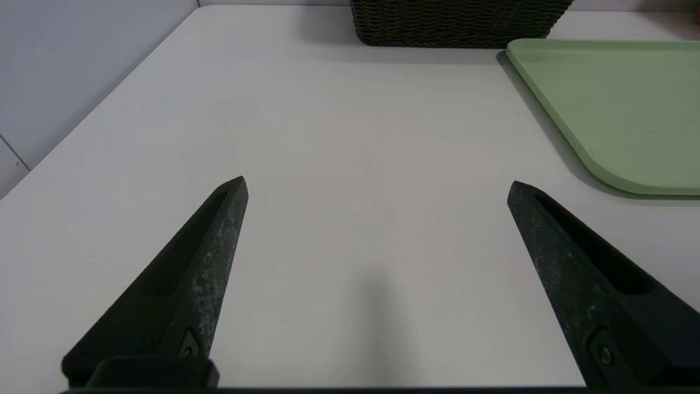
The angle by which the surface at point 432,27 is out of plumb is 19 deg.
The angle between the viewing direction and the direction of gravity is 46 deg.
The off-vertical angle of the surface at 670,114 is 89 deg.
